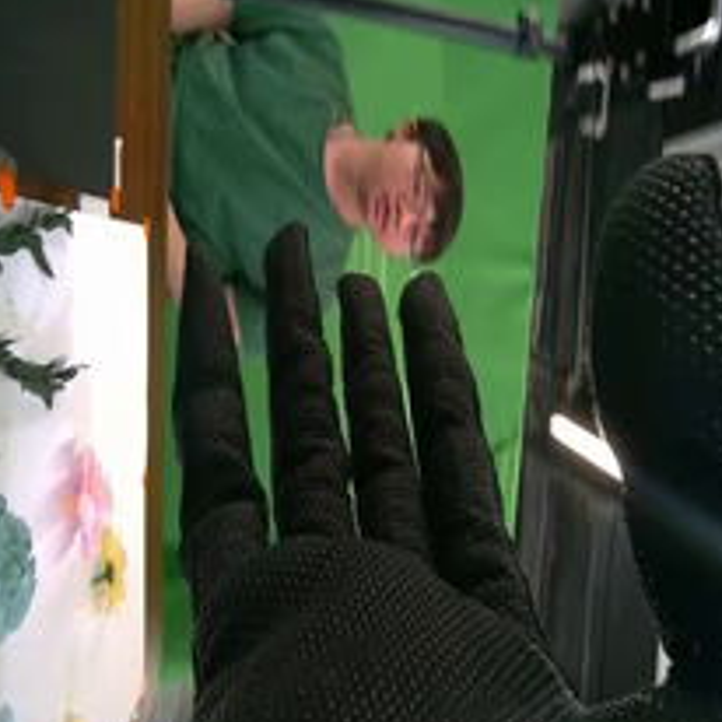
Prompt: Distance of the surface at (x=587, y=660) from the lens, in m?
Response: Somewhere near 2.185 m.

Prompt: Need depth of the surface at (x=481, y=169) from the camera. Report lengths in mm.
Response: Its depth is about 1342 mm.

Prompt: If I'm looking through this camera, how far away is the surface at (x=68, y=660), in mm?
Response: It's 292 mm away.

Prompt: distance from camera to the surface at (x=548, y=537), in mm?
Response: Approximately 2433 mm.

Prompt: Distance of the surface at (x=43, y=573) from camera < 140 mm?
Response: no

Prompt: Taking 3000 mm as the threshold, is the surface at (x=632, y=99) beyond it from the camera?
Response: no

